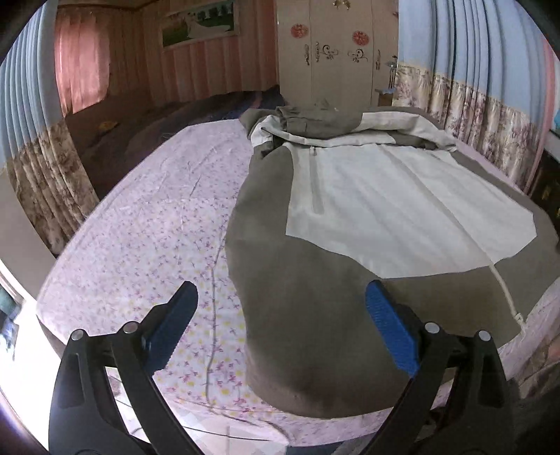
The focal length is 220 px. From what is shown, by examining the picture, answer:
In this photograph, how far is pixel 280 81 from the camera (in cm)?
222.8

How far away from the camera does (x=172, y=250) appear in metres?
0.209

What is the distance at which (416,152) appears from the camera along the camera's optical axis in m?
0.366

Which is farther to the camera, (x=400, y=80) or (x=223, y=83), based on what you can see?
(x=223, y=83)

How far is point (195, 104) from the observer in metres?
2.210

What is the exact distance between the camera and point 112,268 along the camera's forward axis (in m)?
0.186

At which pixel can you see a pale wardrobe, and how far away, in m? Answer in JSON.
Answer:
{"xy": [332, 53], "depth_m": 1.941}

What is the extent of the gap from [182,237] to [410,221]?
253mm

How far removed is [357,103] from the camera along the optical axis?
2351mm

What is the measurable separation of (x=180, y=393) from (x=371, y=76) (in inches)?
120.26

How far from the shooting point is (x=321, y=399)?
82 millimetres

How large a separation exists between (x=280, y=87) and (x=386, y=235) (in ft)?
8.834

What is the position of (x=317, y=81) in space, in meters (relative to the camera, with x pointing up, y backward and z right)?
(1.750, -2.204, 0.455)

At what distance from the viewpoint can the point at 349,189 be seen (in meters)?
0.255

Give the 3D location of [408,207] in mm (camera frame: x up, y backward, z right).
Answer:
(20, -226, 153)

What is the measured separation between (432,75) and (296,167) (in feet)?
2.351

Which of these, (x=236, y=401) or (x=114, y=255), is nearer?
(x=236, y=401)

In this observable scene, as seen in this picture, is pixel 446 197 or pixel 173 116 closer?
pixel 446 197
